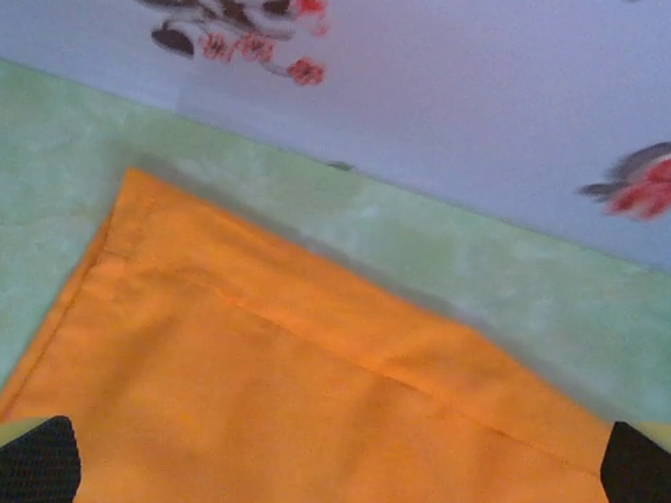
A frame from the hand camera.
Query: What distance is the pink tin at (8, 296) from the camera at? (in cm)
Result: Not visible.
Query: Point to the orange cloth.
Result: (304, 438)
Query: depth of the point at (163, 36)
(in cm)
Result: Roughly 29.5 centimetres.
